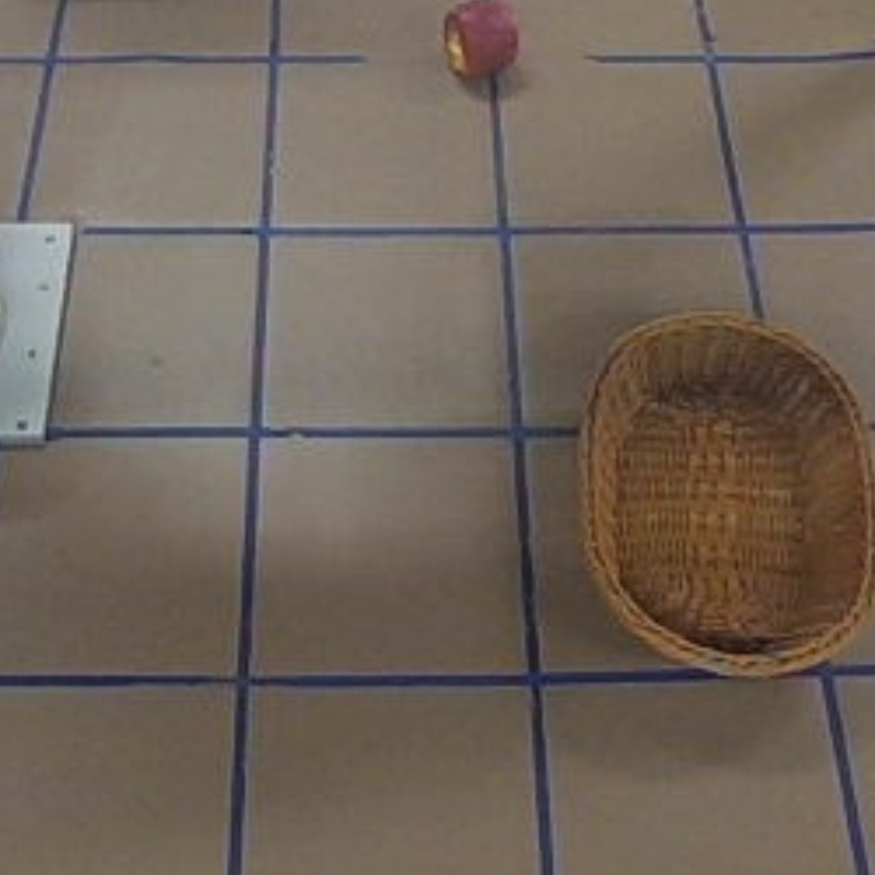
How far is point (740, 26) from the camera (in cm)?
144.6
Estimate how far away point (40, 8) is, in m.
1.46
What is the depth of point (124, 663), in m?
1.07
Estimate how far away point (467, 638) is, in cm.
108.3
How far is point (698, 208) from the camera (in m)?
1.30
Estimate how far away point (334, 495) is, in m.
1.15
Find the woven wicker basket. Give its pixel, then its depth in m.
(733, 495), 1.124 m
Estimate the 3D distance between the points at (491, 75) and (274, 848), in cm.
85.4
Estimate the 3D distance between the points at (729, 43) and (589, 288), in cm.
39.3
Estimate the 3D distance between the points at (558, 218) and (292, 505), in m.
0.42
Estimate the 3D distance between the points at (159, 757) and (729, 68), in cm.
95.3
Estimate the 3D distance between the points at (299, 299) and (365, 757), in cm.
46.5
